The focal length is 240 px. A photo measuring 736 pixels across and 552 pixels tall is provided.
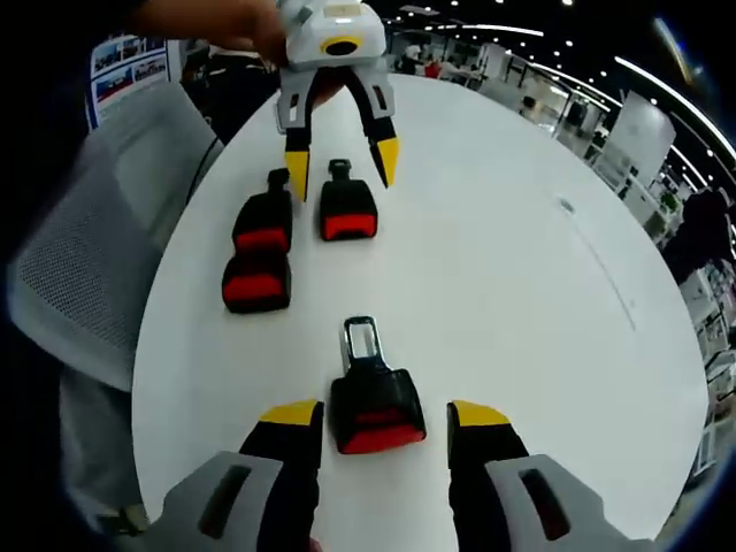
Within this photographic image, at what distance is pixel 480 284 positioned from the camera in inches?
8.15

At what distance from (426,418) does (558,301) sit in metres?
0.185

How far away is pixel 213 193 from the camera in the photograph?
0.851ft

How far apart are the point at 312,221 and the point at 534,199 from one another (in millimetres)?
338

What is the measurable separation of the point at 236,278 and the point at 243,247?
4.1 centimetres

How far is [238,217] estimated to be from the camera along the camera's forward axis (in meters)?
0.187

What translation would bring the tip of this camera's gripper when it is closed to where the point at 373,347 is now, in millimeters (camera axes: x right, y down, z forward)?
(-5, -19, 38)

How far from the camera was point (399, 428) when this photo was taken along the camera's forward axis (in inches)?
4.52

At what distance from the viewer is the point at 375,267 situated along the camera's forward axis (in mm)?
208

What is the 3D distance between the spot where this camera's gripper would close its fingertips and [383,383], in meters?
0.008

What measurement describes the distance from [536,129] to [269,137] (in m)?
1.031

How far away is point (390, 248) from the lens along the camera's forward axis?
0.726 ft

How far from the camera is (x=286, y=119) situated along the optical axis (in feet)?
0.537

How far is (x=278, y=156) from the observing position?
31.5 cm

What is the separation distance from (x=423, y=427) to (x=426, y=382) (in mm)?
39

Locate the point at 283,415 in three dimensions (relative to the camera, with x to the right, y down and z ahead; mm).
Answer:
(-37, 53, 83)

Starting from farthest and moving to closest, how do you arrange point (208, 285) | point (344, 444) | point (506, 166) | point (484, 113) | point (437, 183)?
1. point (484, 113)
2. point (506, 166)
3. point (437, 183)
4. point (208, 285)
5. point (344, 444)

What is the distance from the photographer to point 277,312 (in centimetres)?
17.6

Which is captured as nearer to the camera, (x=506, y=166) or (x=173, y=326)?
(x=173, y=326)

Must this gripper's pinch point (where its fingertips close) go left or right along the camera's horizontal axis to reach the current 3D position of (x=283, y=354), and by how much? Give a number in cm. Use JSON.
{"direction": "left", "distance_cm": 6.8}

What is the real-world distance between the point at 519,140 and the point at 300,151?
647 mm

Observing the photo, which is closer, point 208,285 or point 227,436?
point 227,436

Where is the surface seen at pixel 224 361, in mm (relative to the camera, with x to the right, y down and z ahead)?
(-111, 56, 149)

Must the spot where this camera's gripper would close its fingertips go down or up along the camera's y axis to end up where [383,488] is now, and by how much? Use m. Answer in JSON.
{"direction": "down", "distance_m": 0.065}

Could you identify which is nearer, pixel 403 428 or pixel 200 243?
pixel 403 428

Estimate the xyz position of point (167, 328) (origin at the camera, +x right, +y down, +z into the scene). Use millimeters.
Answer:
(-183, 38, 154)

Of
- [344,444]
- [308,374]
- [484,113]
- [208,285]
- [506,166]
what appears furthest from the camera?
[484,113]
